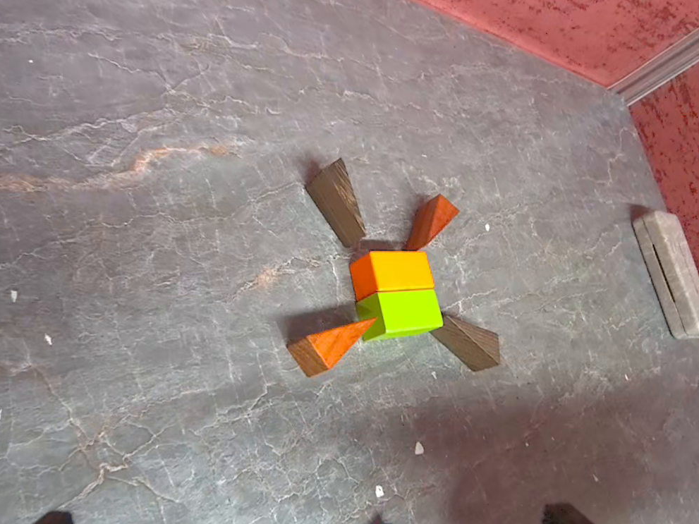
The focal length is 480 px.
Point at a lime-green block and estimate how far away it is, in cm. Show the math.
Pixel: (405, 310)
Edges: (358, 318), (440, 309)
Size in the image = sqrt((440 - 358)^2 + (318 - 309)^2) = 82 px
True size ≈ 6.7 cm
Distance from the camera = focal length * true size / size in the image = 480 * 6.7 / 82 = 39.2 cm
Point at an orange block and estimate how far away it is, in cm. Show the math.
Pixel: (386, 269)
Edges: (352, 279), (429, 265)
Size in the image = sqrt((429 - 352)^2 + (279 - 265)^2) = 78 px
True size ≈ 6.5 cm
Distance from the camera = focal length * true size / size in the image = 480 * 6.5 / 78 = 40.0 cm
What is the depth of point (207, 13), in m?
0.41
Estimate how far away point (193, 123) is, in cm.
35.9
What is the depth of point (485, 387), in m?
0.42
